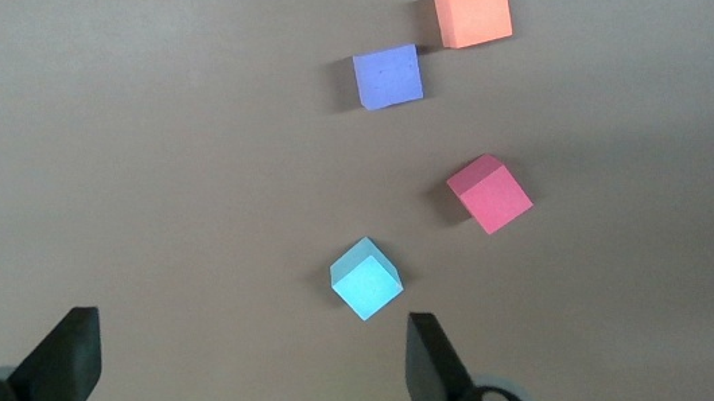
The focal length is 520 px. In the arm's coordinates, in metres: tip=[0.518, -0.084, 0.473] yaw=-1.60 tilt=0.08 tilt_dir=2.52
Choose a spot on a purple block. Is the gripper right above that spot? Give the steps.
Purple block: at (388, 74)
Where the gripper would land: (296, 132)
Gap right in the picture ≈ 0.102 m
Gap up in the picture ≈ 0.069 m
Picture right, in the arm's axes = (cos(yaw), sin(yaw)) = (cos(-1.60), sin(-1.60)) = (-0.029, -1.000)
Picture up, in the arm's axes = (-sin(yaw), cos(yaw)) = (1.000, -0.029)
Move = gap right · picture right + gap up · picture up = 0.102 · (-0.029, -1.000) + 0.069 · (1.000, -0.029) = (0.066, -0.104) m
New position = tip + move = (0.518, -0.084) + (0.066, -0.104) = (0.584, -0.188) m
Distance to move = √(0.066² + (-0.104)²) = 0.123 m
Lined up (within 0.02 m)? 0.123 ≥ 0.02, so no
